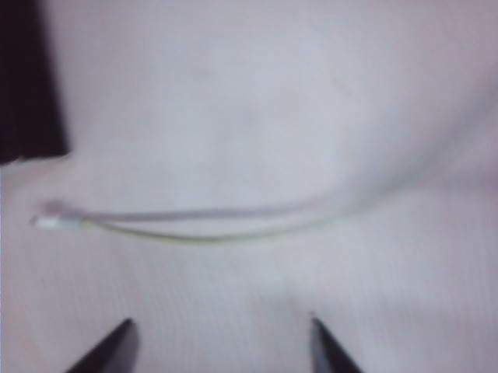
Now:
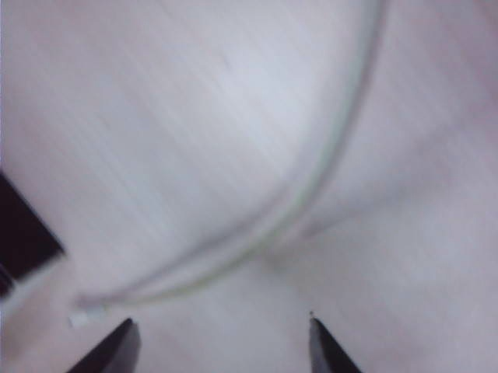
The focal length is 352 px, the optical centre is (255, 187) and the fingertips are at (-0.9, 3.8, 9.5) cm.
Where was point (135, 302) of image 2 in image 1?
[115, 230]
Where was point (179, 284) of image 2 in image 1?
[174, 233]
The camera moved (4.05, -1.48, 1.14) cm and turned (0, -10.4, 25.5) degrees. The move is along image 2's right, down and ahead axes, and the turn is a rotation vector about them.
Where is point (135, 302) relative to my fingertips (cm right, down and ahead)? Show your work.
Match in image 1: (115, 230)
Lens distortion: small
With the camera's turn undone = (115, 230) rotated by (0, 10.4, -25.5) degrees = (213, 268)
Parallax in x = 213 - 135 = 78 px
Pixels from centre = 213 - 255 = -42 px
Depth = (focal length × move right - pixels from centre × move ahead) / parallax = (352 × 4.05 - (-42) × 1.14) / 78 = (1425.6 - (-47.88)) / 78 = 1473.48 / 78 = 18.9 cm
Right of the camera = (x - centre x) × depth / focal length = (135 - 255) × 18.9 / 352 = -6.4 cm
Down from the camera = (y - centre y) × depth / focal length = (302 - 187) × 18.9 / 352 = 6.2 cm
Offset = (right, down, depth) - fingertips = (-6.4, 6.2, 18.9) - (-0.9, 3.8, 9.5) = (-5.5, 2.4, 9.4) cm
Would closing now pinch that exact spot? no
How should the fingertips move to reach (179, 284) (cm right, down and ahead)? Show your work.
Match in image 1: (174, 233)
Lens distortion: small
With the camera's turn undone = (174, 233) rotated by (0, 10.4, -25.5) degrees = (264, 248)
Parallax in x = 264 - 179 = 85 px
Pixels from centre = 264 - 255 = 9 px
Depth = (focal length × move right - pixels from centre × move ahead) / parallax = (352 × 4.05 - 9 × 1.14) / 85 = (1425.6 - 10.26) / 85 = 1415.34 / 85 = 16.7 cm
Right of the camera = (x - centre x) × depth / focal length = (179 - 255) × 16.7 / 352 = -3.6 cm
Down from the camera = (y - centre y) × depth / focal length = (284 - 187) × 16.7 / 352 = 4.6 cm
Offset = (right, down, depth) - fingertips = (-3.6, 4.6, 16.7) - (-0.9, 3.8, 9.5) = (-2.7, 0.8, 7.2) cm
Would closing now pinch that exact spot? no
